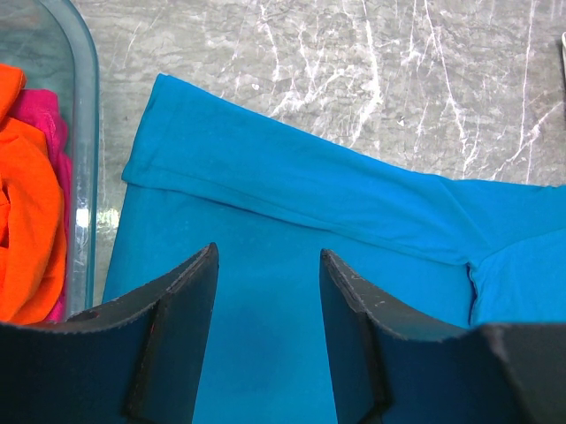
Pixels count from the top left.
**Question:** camera to the orange shirt near 26,221 distance pls
Give it in m. Answer in a sentence.
**Answer:** That's 0.207 m.

**Question:** camera to the pink cloth near 49,115 distance pls
Give it in m. Answer in a sentence.
**Answer:** That's 0.256 m.

**Question:** camera to pixel 447,209 distance pls
Give it in m. Answer in a sentence.
**Answer:** That's 0.404 m.

**Question:** camera to pixel 477,118 distance pls
Give it in m. Answer in a sentence.
**Answer:** That's 0.448 m.

**Question:** camera to pixel 91,275 distance pls
Give it in m. Answer in a sentence.
**Answer:** That's 0.208 m.

**Question:** camera to pixel 434,179 distance pls
Give it in m. Answer in a sentence.
**Answer:** That's 0.399 m.

**Question:** Find the distance between pixel 313,32 and the camera. Give it in m. Tell me briefly.
**Answer:** 0.381 m from the camera.

